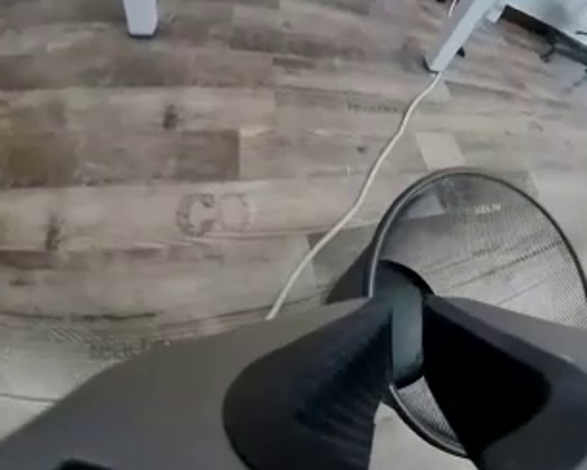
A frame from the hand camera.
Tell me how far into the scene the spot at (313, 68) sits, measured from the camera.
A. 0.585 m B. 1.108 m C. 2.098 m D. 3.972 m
A
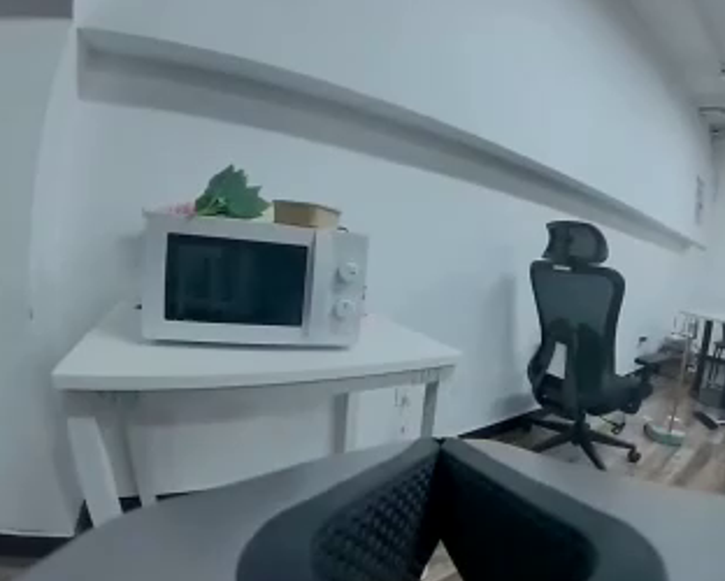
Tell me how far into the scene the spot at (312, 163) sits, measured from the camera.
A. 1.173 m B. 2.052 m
A
